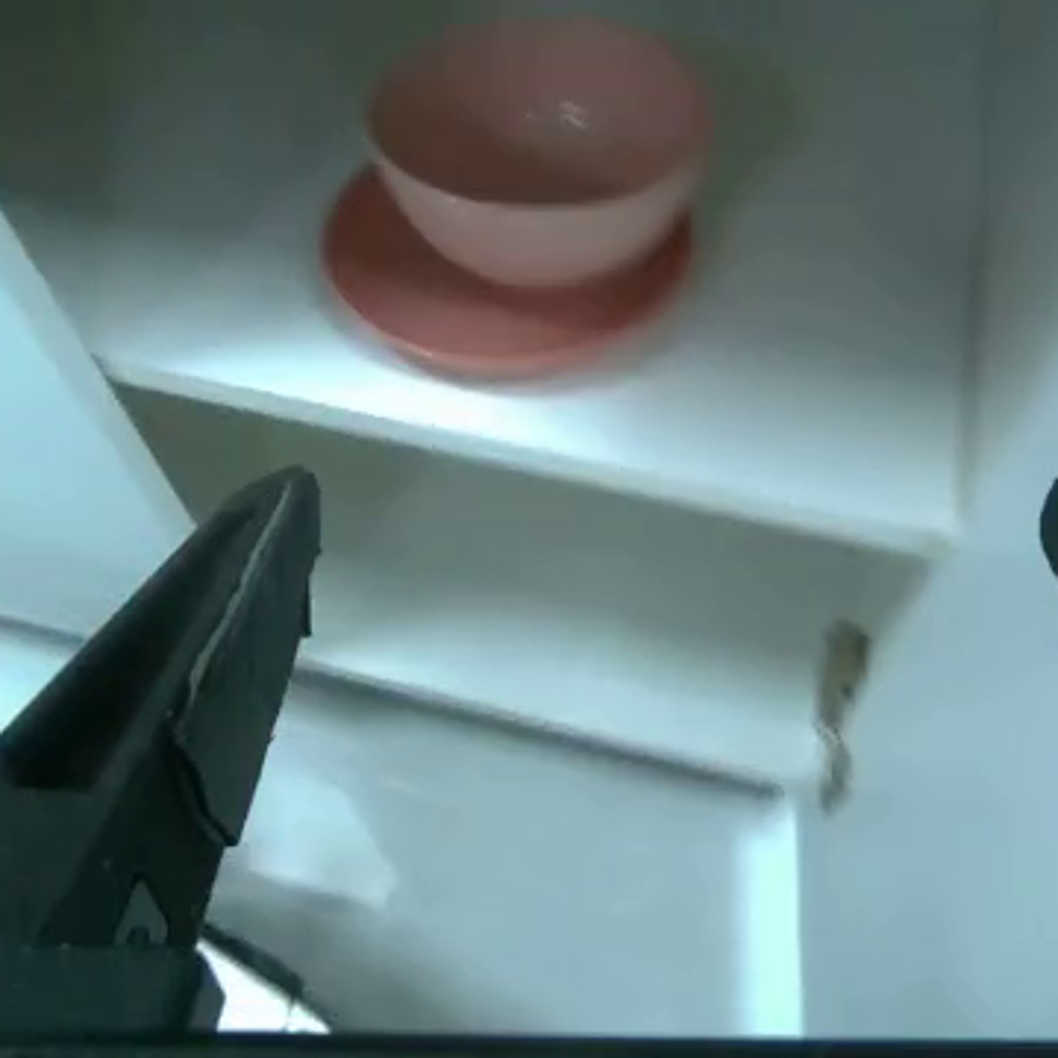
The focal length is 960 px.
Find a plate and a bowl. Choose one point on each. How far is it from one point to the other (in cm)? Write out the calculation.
Plate: at (509, 295), depth ≈ 43.0 cm
Bowl: at (536, 148), depth ≈ 46.5 cm
Offset across the image ≈ 8.1 cm
Depth offset = 46.5 - 43.0 = 3.5 cm
Total distance = √(offset across the image² + depth offset²) = √(8.1² + 3.5²) = 8.8 cm
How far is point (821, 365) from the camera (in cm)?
43.2
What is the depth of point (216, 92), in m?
0.542
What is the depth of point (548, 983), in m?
0.653
